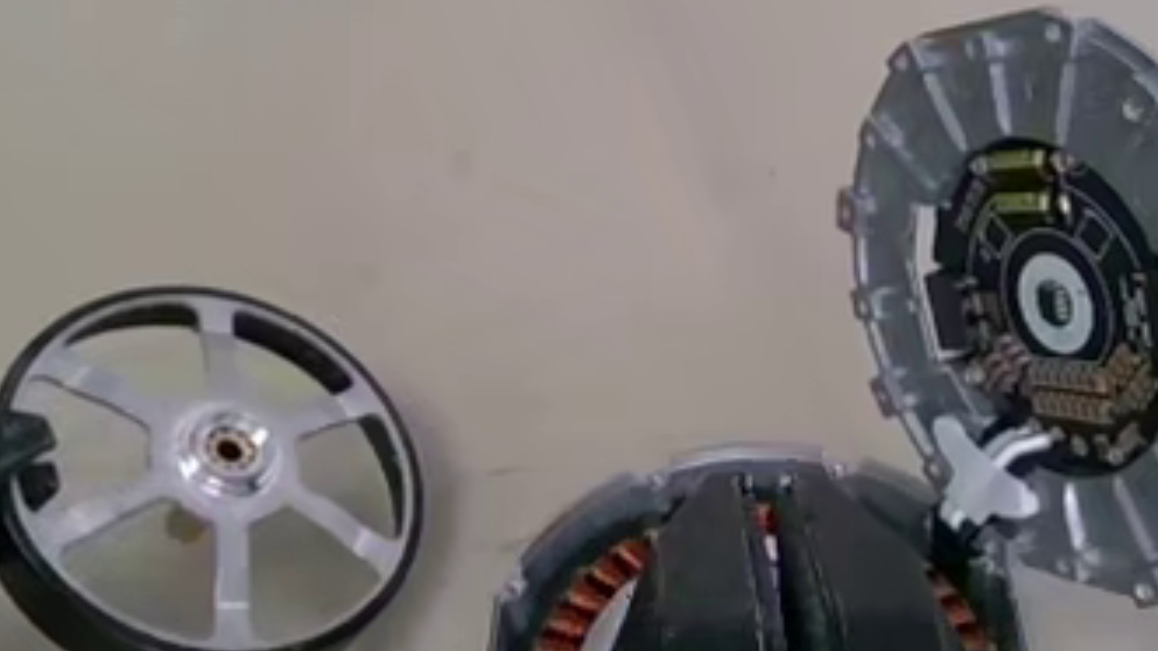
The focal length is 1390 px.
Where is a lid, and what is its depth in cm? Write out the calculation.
Location: (1075, 316)
Edges: (1004, 19), (1144, 601)
Apparent size = sqrt((1144 - 1004)**2 + (601 - 19)**2) = 599 px
True size ~ 8.7 cm
Distance from the camera = focal length * true size / apparent size = 1390 * 8.7 / 599 = 20.2 cm
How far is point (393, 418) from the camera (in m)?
0.288
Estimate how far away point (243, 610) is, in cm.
25.2
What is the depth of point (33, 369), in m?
0.252
